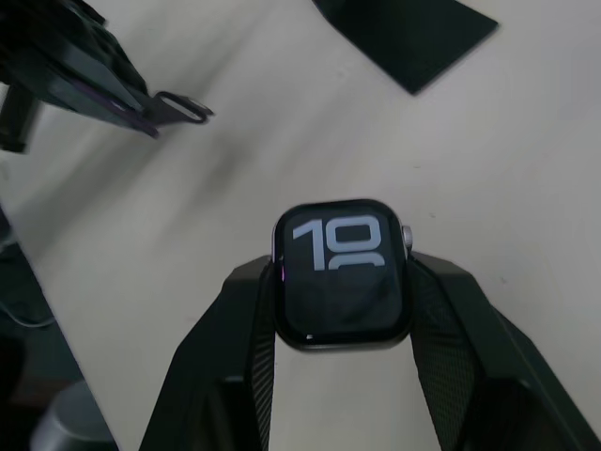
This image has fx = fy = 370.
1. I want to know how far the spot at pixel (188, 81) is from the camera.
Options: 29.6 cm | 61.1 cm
29.6 cm
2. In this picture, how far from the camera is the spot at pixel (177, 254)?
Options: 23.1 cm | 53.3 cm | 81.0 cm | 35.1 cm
23.1 cm
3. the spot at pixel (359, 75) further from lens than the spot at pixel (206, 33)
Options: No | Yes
No
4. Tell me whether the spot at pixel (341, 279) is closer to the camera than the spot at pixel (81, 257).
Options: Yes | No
Yes
